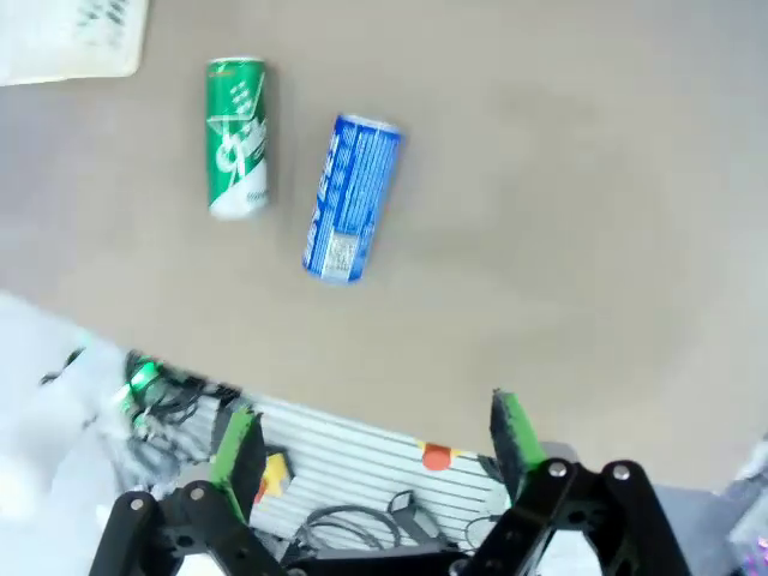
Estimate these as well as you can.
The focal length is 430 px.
lens-to-blue can distance ... 303 mm
the blue can end-to-end length ... 129 mm
the blue can breadth ... 50 mm
